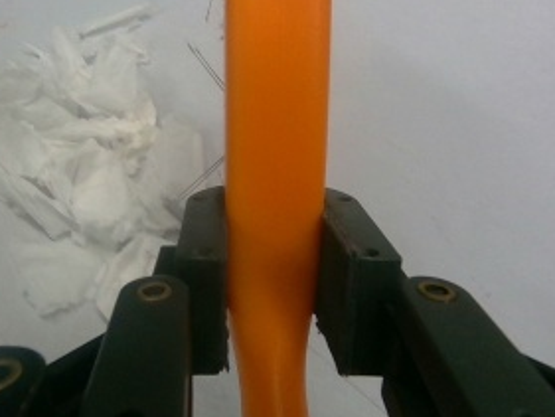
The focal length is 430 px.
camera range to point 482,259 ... 0.210 m.
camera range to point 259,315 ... 0.095 m.
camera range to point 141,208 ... 0.213 m.
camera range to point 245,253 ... 0.092 m.
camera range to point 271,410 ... 0.099 m.
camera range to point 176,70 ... 0.249 m.
